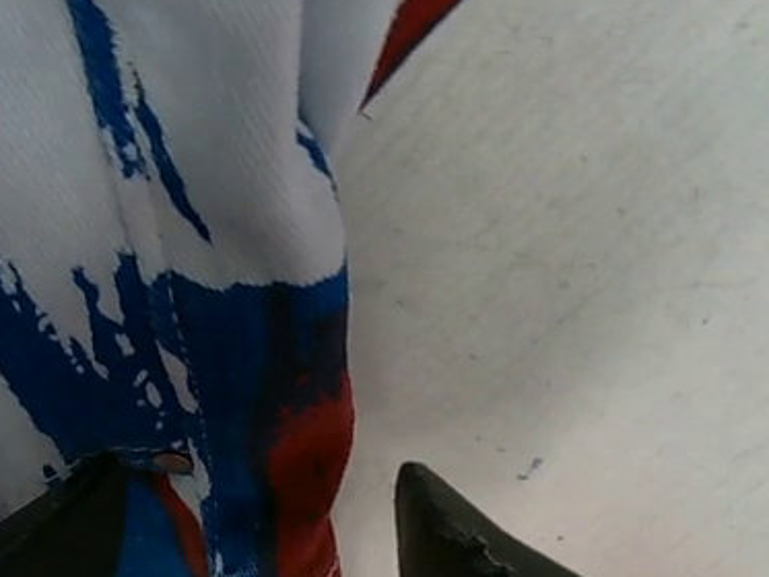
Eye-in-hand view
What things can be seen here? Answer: Patterned fabric, pale surface, dark gripper fingers
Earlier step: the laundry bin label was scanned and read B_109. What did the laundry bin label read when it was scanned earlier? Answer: The laundry bin label read B_109.
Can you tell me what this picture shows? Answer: A close-up of white fabric with blue and red paint-like patterns lying on a pale, lightly marked surface, with dark gripper fingers at the bottom edge.
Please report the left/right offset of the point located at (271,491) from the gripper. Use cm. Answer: 0.4 cm right
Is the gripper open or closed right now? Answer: The gripper is open, with a gap between its fingers.
